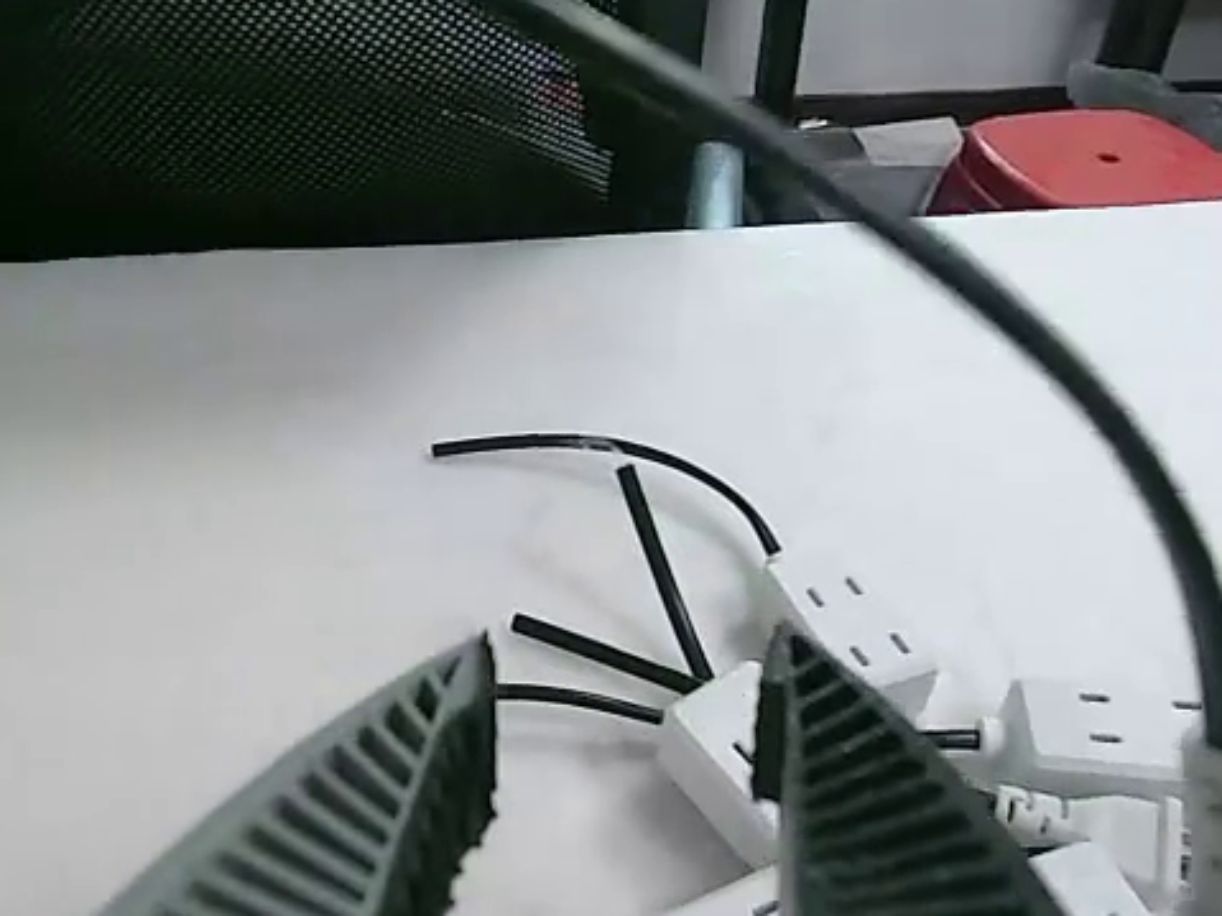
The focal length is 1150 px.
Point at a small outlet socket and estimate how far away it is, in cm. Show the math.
Location: (1082, 738)
Edge pixels: (1092, 795), (1102, 686)
Span in the image = sqrt((1102 - 1092)^2 + (795 - 686)^2) = 109 px
True span ≈ 2.7 cm
Depth = focal length * true span / span in the image = 1150 * 2.7 / 109 = 28.5 cm
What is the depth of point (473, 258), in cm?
48.1
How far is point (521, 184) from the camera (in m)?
0.529
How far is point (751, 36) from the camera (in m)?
1.789
